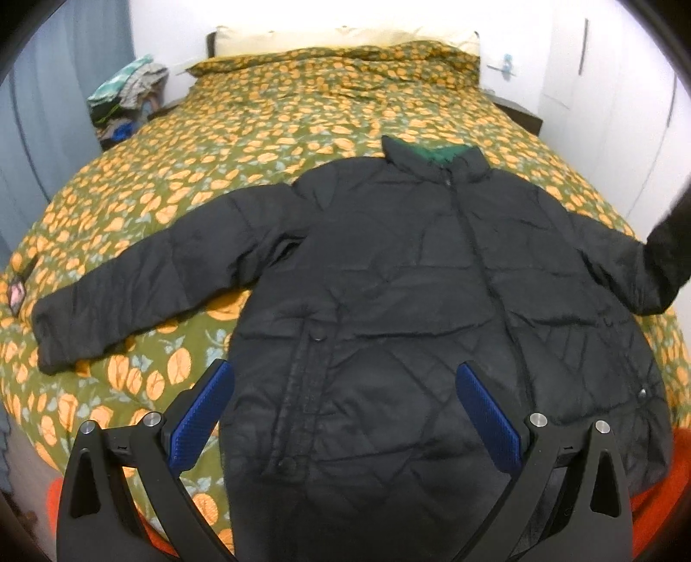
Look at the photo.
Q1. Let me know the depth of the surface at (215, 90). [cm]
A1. Estimated at 101.0 cm.

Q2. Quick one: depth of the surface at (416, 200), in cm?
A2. 34.7 cm or so.

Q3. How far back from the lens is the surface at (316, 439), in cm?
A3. It's about 16.5 cm away.

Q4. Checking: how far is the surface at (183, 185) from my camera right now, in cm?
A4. Roughly 43.2 cm from the viewpoint.

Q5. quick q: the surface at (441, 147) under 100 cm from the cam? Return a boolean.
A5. True

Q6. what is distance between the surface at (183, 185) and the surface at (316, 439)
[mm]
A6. Roughly 505 mm in a straight line.

